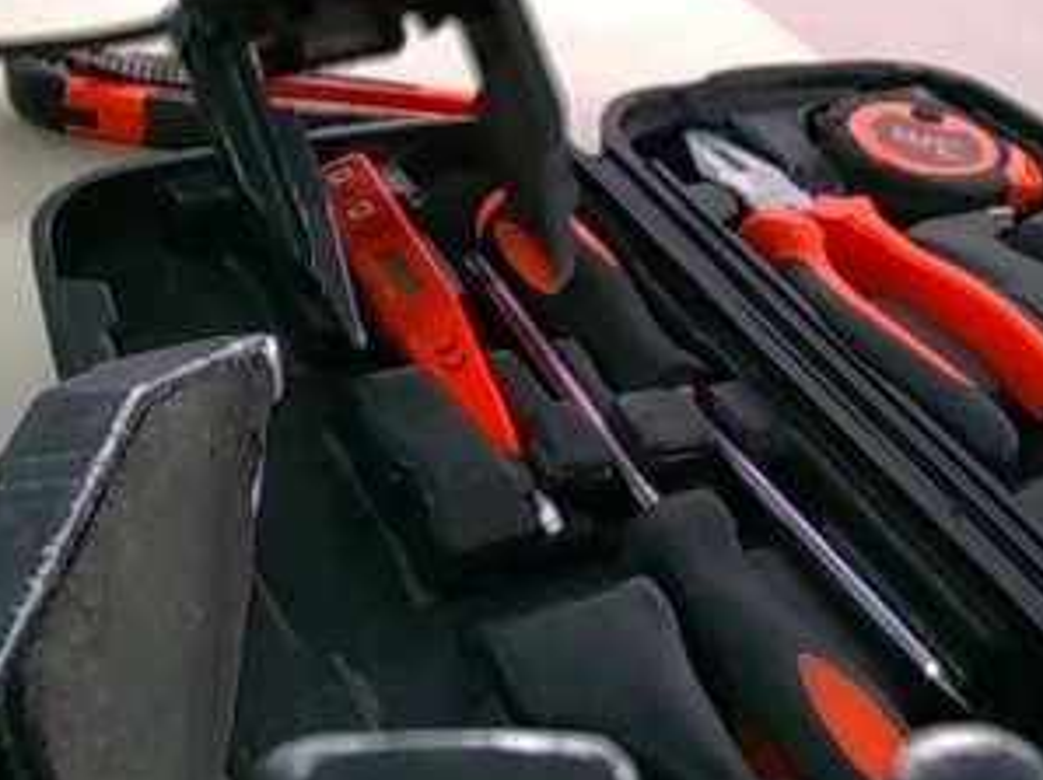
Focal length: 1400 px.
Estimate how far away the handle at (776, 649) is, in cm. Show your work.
Real span ≈ 2.1 cm
Edge pixels: (716, 693), (812, 624)
Apparent span = sqrt((812 - 716)^2 + (693 - 624)^2) = 118 px
Depth = focal length * real span / apparent span = 1400 * 2.1 / 118 = 24.9 cm
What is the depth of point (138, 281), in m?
0.322
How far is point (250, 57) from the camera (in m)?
0.297
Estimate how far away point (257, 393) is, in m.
0.100
